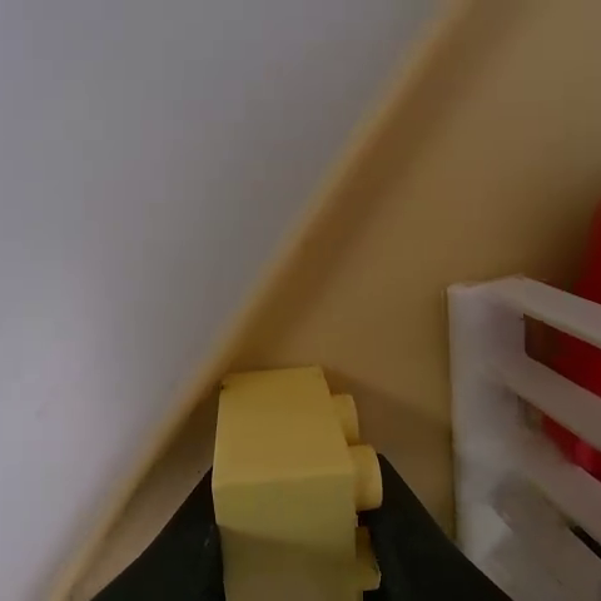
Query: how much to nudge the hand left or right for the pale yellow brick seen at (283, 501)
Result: 2 millimetres to the left
